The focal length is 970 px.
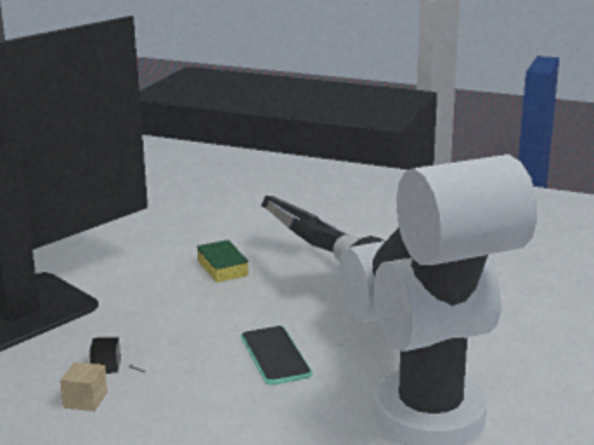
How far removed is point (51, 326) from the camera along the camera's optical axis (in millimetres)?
1481

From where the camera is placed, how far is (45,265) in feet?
5.528

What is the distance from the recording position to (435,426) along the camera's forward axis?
3.929 ft

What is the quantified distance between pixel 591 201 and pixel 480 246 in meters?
0.941

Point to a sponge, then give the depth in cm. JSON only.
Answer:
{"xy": [222, 260], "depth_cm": 162.7}

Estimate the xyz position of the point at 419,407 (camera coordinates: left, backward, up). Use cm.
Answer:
(-15.4, -122.3, -23.2)

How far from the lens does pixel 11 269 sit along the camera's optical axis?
1465 millimetres

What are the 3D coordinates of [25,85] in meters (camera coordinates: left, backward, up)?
(0.398, -1.422, 0.200)

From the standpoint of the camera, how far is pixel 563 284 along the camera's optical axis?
160.3 centimetres

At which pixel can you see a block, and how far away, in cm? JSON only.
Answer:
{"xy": [83, 386], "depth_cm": 127.8}

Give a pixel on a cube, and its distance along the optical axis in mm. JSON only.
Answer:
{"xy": [106, 354], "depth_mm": 1362}

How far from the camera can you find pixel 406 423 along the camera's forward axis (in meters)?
1.207

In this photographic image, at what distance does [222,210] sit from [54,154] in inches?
18.49

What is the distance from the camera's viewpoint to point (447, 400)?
1.216 meters

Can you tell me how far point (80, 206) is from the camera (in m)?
1.557
